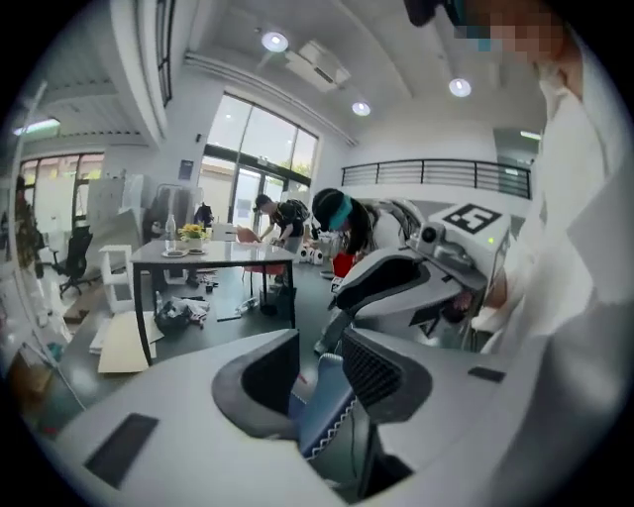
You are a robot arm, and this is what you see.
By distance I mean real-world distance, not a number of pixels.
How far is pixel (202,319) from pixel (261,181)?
4.06 m
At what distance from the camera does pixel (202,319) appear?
1.18 m
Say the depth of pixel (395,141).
3.98 m
